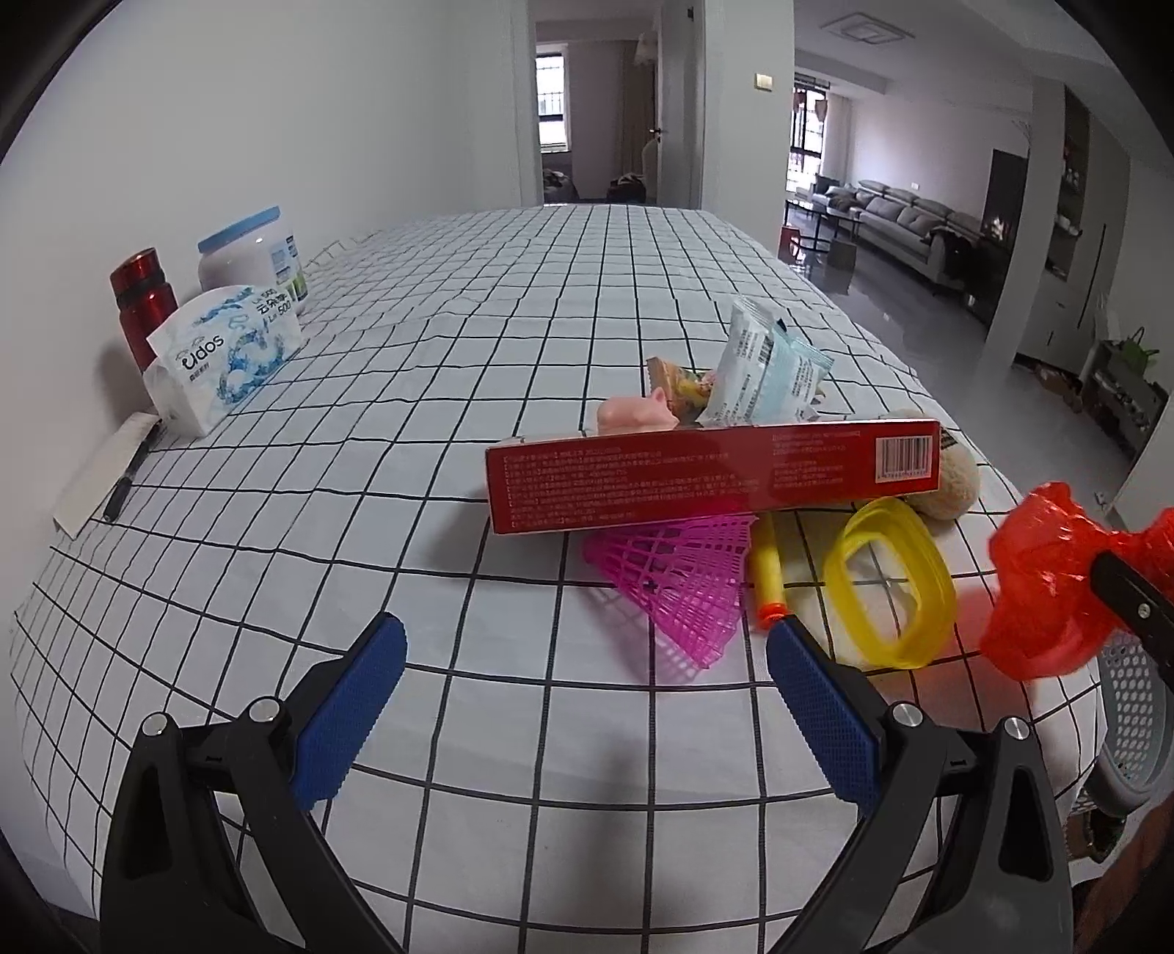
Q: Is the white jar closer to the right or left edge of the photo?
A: Left
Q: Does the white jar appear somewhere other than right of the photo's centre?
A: Yes
